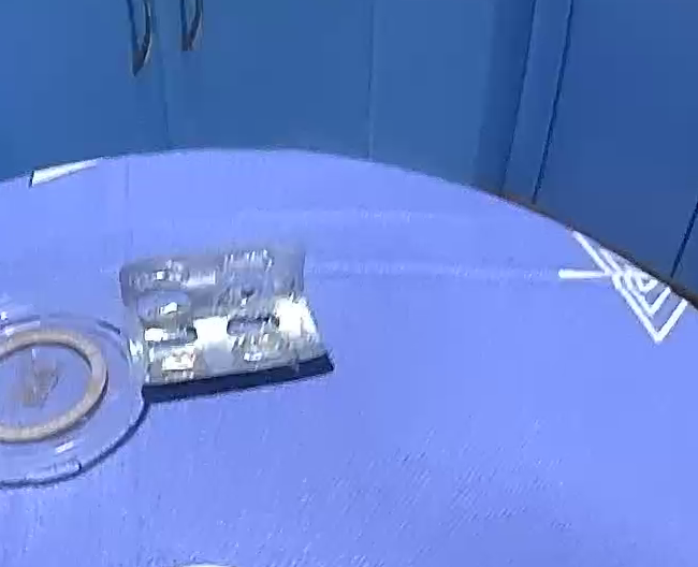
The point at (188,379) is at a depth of 9.3 inches.
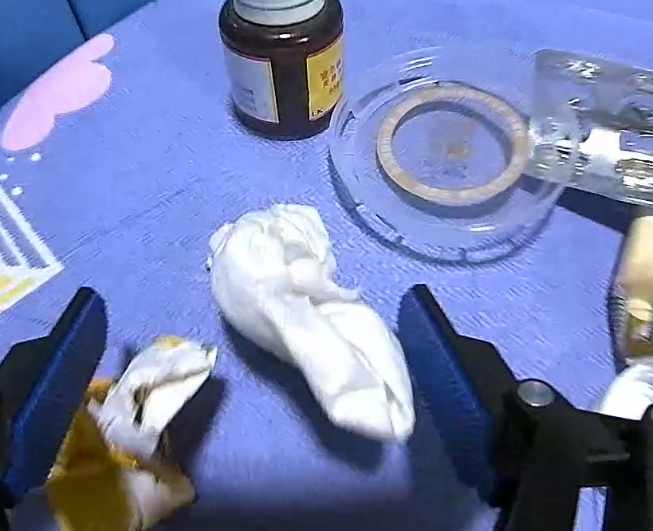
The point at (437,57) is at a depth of 8.1 inches.
